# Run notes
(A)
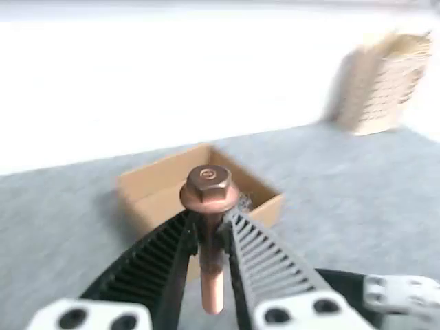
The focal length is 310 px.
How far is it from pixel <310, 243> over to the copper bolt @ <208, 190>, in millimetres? ~321 mm
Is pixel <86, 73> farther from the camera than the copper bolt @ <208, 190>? yes
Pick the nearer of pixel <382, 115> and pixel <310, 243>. Closer: pixel <310, 243>
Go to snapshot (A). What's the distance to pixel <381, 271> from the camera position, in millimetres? About 363 mm from the camera.
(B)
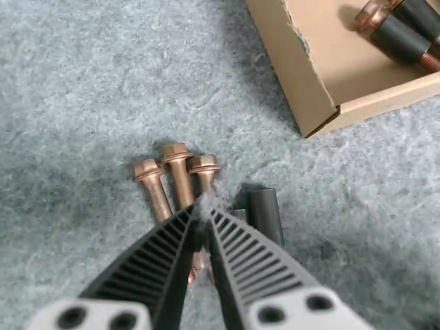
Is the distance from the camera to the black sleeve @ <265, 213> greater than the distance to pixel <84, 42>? no
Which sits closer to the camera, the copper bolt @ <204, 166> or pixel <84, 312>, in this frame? That's pixel <84, 312>.
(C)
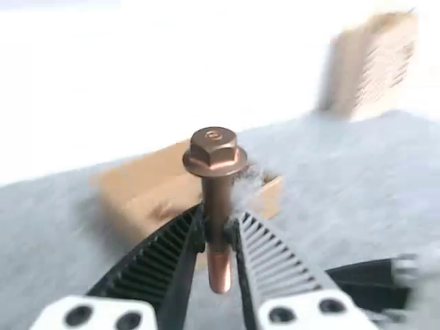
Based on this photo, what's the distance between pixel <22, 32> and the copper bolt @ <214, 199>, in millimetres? About 371 mm, straight-line.
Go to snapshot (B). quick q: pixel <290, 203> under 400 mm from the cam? yes
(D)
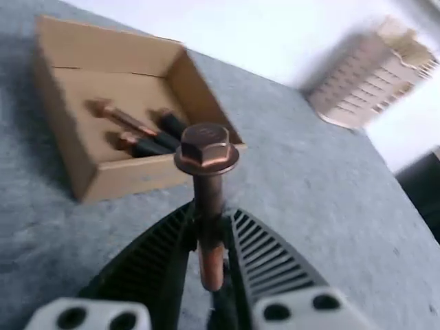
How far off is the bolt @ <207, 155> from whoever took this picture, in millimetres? It's roughly 99 mm from the lens.
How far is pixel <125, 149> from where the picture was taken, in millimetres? About 289 mm from the camera.
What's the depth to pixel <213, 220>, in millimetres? 113 mm from the camera.
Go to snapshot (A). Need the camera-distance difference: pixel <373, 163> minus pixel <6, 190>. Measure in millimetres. The gap is 114 mm.
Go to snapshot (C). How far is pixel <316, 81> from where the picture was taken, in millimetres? Approximately 605 mm.
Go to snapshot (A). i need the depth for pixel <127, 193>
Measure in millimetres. Roughly 376 mm from the viewpoint.
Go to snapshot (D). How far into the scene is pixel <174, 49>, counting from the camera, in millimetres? It's about 349 mm away.
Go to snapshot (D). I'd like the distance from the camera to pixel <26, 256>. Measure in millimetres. 197 mm.
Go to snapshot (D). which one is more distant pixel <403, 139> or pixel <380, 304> Pixel <403, 139>, I'd say.
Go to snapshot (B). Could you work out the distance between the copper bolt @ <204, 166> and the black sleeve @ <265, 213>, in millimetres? 45 mm or so.
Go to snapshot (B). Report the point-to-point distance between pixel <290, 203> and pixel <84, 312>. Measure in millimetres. Straight line: 142 mm.
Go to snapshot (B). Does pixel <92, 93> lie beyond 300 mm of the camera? no
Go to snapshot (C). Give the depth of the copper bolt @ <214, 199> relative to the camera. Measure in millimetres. 109 mm from the camera.
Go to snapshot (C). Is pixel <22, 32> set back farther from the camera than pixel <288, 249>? yes
